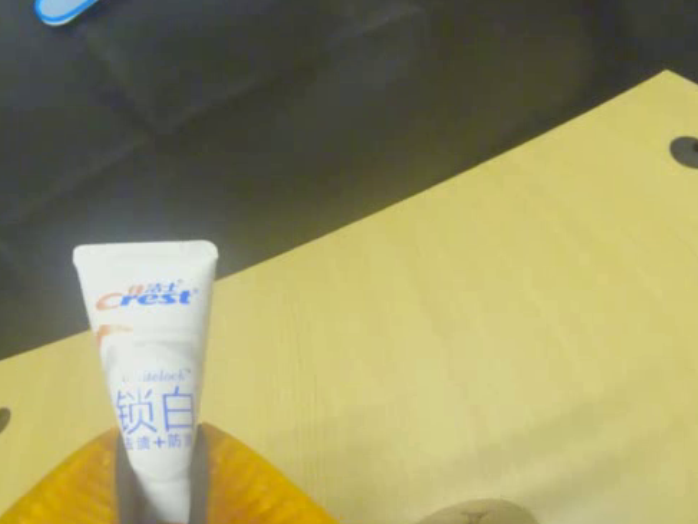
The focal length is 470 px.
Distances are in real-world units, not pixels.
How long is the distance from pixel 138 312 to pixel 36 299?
596mm

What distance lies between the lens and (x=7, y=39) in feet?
1.125

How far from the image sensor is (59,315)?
0.595m

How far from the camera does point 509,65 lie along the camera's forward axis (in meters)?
0.473

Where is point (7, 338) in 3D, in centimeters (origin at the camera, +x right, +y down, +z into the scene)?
(-56.4, 16.0, 61.4)

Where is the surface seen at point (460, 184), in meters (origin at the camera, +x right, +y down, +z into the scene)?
(0.138, -0.098, 0.532)

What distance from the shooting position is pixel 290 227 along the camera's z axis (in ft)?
1.854

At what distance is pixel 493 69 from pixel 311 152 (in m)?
0.246

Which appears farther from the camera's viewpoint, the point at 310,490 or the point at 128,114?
the point at 128,114

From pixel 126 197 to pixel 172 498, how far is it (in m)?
0.473

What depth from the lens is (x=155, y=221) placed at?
0.527m

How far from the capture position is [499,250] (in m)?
0.434

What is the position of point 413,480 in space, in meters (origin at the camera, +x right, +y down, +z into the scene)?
(0.060, 0.168, 0.292)

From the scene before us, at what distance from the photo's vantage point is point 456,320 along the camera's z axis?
39.2cm

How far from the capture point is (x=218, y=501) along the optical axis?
0.098m

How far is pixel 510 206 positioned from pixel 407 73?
187 mm

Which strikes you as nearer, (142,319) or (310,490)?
(142,319)

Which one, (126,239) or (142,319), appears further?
(126,239)

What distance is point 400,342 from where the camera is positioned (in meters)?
0.396

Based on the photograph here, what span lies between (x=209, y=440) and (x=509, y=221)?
40.1cm

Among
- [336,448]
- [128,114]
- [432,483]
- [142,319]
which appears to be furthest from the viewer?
[128,114]

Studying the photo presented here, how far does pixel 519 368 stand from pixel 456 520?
13.2 centimetres

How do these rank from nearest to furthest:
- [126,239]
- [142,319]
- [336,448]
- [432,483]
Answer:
1. [142,319]
2. [432,483]
3. [336,448]
4. [126,239]
